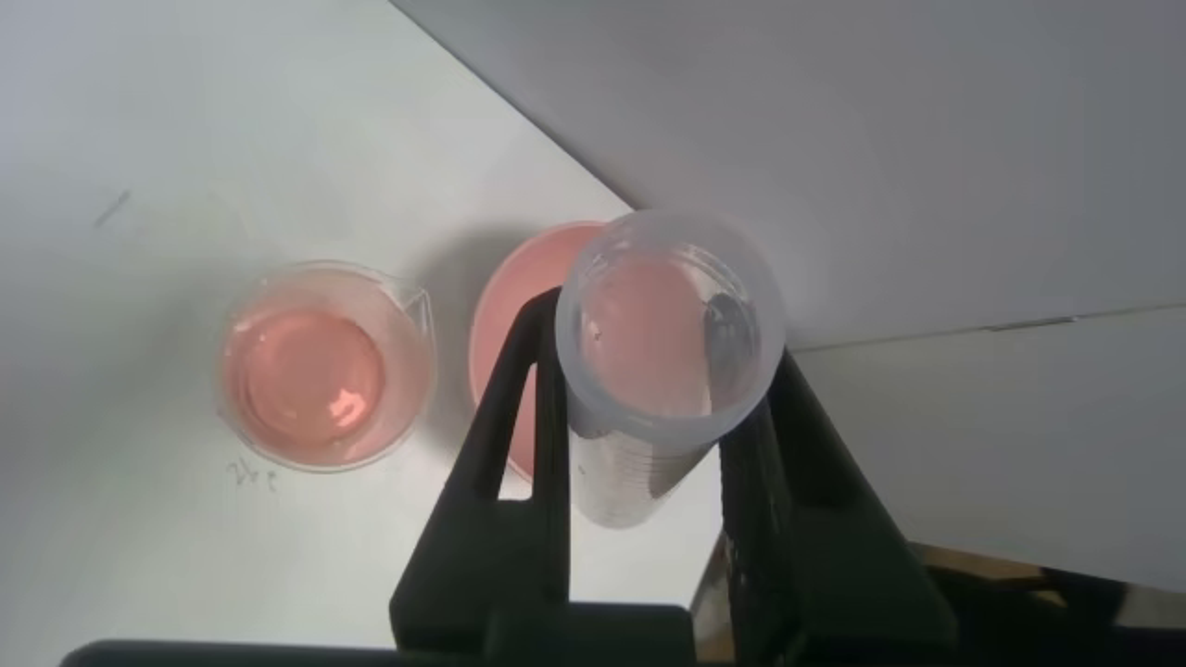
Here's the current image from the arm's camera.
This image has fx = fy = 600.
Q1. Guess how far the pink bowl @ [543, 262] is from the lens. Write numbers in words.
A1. Three hundred thirty-two millimetres.

